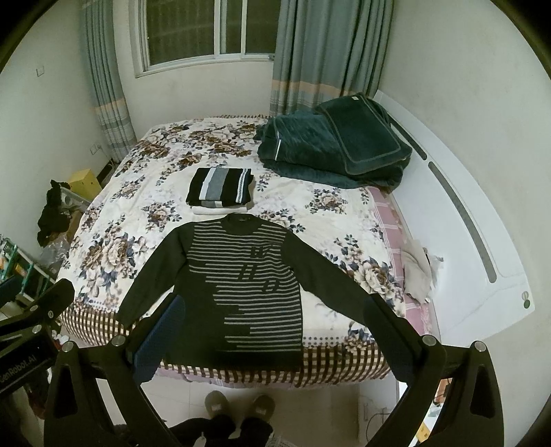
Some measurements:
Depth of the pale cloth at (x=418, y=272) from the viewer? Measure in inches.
26.2in
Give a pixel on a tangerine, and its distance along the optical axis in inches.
No tangerine in view
